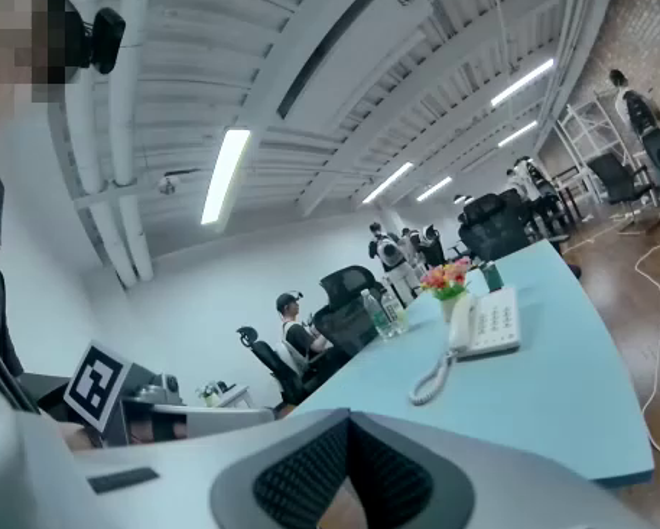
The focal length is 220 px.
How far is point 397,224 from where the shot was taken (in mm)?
4904

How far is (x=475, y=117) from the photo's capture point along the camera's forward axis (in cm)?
357.4

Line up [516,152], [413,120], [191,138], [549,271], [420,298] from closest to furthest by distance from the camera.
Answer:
[549,271] → [420,298] → [191,138] → [413,120] → [516,152]

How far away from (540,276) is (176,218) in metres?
3.669

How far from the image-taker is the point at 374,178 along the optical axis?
14.205ft

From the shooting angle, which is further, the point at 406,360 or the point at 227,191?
the point at 227,191

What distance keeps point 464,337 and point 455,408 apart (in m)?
0.169

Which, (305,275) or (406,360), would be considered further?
(305,275)

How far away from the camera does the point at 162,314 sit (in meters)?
2.331

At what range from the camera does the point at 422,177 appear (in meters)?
4.805

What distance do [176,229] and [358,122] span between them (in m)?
2.948

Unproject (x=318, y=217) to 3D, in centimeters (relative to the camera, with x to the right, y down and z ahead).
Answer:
(-22.6, -90.6, 423.3)

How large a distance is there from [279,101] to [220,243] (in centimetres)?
211.2

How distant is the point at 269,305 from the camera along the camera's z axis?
9.919 feet

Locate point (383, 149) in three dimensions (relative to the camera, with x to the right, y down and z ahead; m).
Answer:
(0.938, -2.138, 3.801)

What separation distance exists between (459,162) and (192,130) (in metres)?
5.100

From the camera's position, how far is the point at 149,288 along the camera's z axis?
2.379m

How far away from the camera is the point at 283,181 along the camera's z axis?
339.9 centimetres

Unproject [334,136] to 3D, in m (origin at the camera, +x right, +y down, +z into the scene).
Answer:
(0.036, -1.827, 2.968)

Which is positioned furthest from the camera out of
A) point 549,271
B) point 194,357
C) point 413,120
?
point 413,120

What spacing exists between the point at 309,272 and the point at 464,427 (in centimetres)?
339.6

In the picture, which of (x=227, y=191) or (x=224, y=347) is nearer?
(x=227, y=191)

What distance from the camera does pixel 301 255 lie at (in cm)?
366.8
